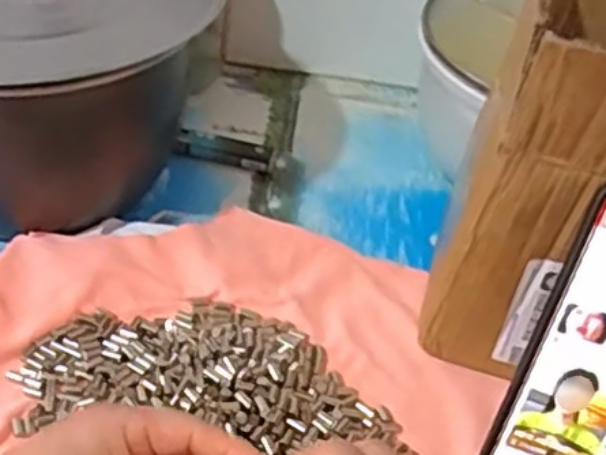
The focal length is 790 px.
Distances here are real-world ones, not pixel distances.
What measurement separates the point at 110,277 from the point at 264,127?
0.744ft

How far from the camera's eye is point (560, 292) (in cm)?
38.2

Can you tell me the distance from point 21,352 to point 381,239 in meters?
0.257

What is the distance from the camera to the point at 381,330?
484mm

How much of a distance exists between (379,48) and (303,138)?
0.384ft

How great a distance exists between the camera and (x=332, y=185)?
0.600 m

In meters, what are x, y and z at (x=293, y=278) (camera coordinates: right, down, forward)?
(-0.009, 0.033, 0.501)

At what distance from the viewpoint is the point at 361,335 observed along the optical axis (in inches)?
18.79

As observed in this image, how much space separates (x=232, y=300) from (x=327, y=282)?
63mm

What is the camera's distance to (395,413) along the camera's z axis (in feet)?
1.444

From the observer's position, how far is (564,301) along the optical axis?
381 mm

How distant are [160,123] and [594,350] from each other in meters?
0.287

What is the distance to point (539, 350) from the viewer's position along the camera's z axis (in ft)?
1.265

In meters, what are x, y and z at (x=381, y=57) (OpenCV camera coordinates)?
(0.058, -0.137, 0.712)

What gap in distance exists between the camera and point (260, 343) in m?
0.446

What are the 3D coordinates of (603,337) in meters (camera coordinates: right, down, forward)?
(0.129, 0.051, 0.381)

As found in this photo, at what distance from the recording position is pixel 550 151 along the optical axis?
374 mm
